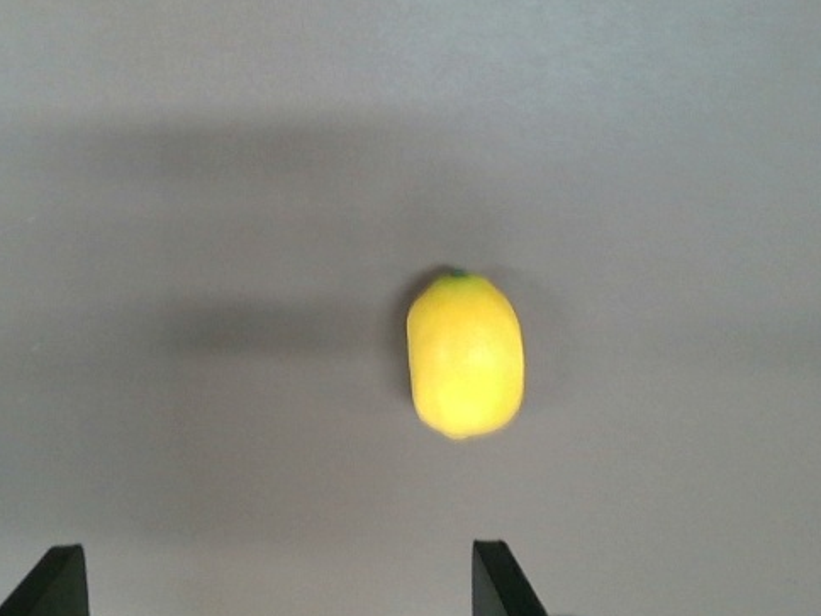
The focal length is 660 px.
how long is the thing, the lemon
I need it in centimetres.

~8.7 cm

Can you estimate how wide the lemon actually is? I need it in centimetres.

~5.7 cm

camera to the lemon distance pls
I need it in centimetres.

~32.2 cm

